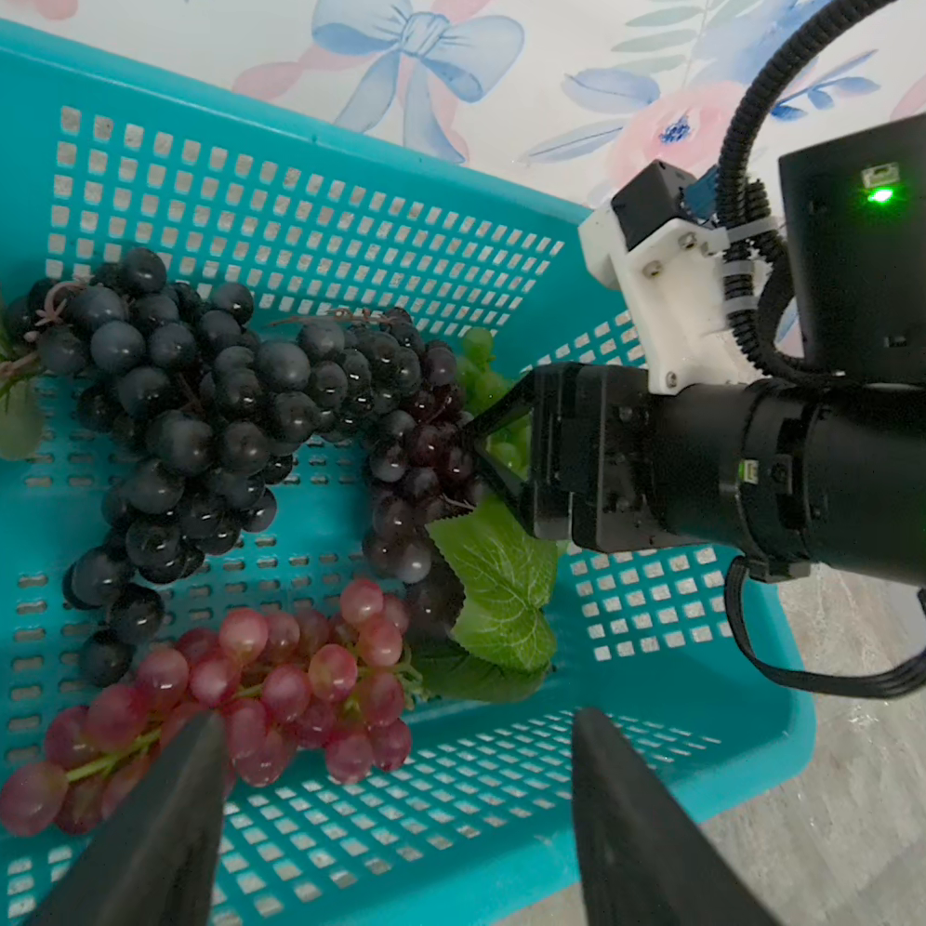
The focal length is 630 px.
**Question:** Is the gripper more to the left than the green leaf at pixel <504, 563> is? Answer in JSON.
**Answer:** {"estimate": true}

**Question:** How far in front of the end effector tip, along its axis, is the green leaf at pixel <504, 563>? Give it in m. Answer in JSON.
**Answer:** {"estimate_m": 0.142}

